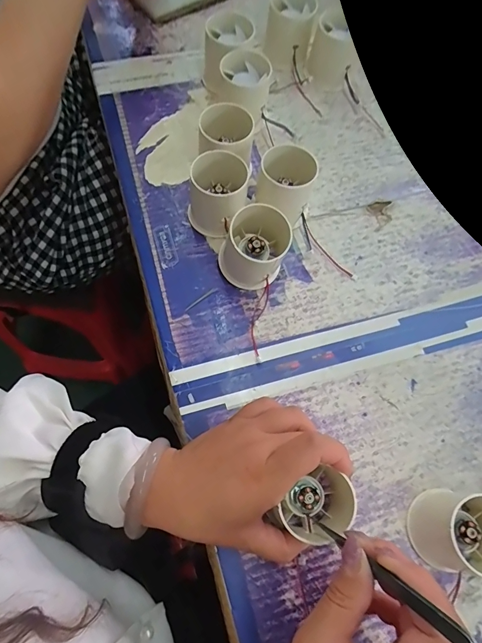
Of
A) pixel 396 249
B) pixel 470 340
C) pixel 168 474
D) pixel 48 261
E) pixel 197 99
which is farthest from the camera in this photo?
pixel 48 261

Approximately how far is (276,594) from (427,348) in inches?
9.28

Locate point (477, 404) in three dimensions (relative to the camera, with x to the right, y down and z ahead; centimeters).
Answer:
(19.9, 7.2, 30.9)

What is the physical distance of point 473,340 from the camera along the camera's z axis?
1.090 ft

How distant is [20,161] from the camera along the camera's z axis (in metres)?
0.349

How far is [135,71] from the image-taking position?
1.463 feet

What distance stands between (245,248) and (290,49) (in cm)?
27.5

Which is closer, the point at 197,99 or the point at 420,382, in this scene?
the point at 420,382

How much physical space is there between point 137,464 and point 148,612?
0.128 meters

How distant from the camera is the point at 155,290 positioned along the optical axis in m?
0.330

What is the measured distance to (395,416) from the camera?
0.301 meters

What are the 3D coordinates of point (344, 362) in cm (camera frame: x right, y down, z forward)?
(8.9, 3.8, 31.6)

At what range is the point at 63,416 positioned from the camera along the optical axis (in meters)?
0.254

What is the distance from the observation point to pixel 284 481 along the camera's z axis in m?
0.210

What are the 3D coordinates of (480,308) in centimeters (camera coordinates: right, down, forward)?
(21.7, -0.9, 34.5)

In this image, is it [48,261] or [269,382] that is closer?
[269,382]

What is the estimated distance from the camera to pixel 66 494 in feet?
0.747

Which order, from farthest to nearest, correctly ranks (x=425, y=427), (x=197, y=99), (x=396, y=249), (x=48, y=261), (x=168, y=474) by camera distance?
(x=48, y=261), (x=197, y=99), (x=396, y=249), (x=425, y=427), (x=168, y=474)

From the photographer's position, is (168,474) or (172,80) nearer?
(168,474)

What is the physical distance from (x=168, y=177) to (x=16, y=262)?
0.250 meters

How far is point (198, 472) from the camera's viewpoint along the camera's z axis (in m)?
0.227

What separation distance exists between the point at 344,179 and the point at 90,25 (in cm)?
34.8
